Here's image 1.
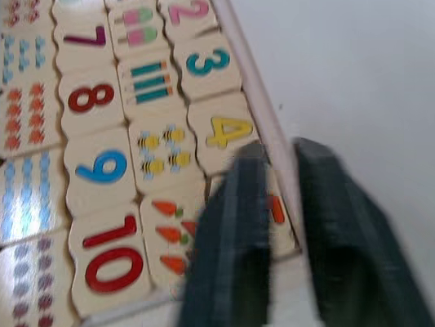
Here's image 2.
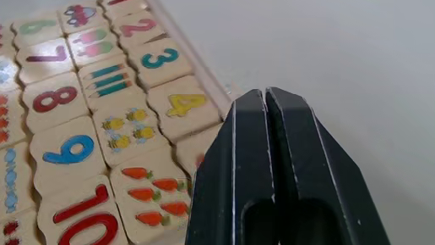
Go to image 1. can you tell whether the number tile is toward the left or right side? Left.
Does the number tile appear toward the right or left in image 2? Left.
